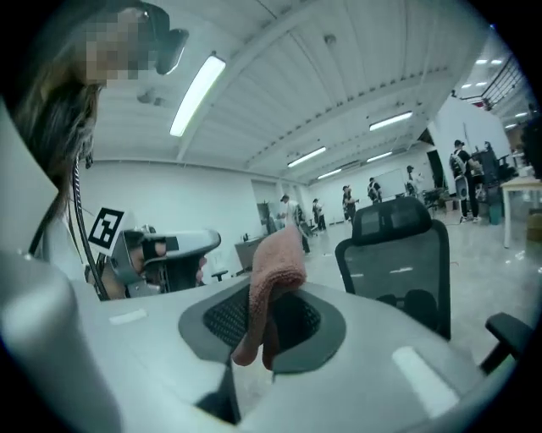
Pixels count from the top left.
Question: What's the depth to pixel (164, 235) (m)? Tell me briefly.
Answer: 0.13 meters.

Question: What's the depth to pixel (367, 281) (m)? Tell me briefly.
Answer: 0.43 meters.

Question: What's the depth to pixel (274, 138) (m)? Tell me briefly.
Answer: 2.81 meters.

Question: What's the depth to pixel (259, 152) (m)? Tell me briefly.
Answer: 3.32 meters.

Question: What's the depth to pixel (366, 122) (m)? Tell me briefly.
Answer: 2.47 meters.

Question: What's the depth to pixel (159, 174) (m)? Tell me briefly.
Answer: 2.15 meters.

